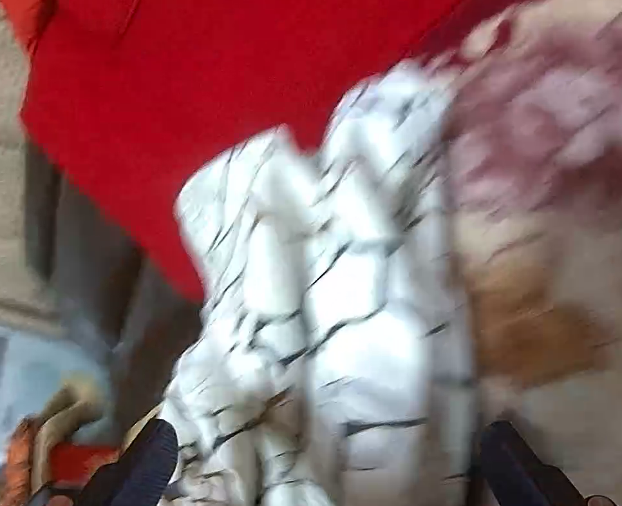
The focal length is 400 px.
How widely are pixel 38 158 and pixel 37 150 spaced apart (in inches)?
0.75

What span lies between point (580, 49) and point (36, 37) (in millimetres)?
713

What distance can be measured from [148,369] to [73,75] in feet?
2.154

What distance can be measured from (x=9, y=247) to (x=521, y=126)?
1.288m

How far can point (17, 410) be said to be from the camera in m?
0.983

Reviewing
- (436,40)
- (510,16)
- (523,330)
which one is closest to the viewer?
(523,330)

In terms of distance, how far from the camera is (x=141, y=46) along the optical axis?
41.7 centimetres

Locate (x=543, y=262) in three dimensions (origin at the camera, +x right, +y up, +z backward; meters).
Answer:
(0.084, -0.001, -0.127)

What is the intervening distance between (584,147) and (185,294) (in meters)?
0.562

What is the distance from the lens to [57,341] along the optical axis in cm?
117.3

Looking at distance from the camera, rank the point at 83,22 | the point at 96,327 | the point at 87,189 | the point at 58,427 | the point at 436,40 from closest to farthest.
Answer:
1. the point at 436,40
2. the point at 83,22
3. the point at 87,189
4. the point at 58,427
5. the point at 96,327

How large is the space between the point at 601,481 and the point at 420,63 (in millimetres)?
286

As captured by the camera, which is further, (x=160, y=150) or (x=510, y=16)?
(x=160, y=150)

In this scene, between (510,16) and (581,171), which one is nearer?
(581,171)

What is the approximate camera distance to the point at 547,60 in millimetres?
168

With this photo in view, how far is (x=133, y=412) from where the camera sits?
33.44 inches

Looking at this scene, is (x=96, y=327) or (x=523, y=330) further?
(x=96, y=327)

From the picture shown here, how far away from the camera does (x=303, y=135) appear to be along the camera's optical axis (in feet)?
1.300

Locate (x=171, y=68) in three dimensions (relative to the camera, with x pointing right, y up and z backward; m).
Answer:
(-0.164, 0.223, -0.418)

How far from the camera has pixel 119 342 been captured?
0.934m

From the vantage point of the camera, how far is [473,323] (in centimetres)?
14.4

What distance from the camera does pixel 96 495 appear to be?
6.6 centimetres

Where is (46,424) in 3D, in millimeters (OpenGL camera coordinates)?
(-634, -380, -725)
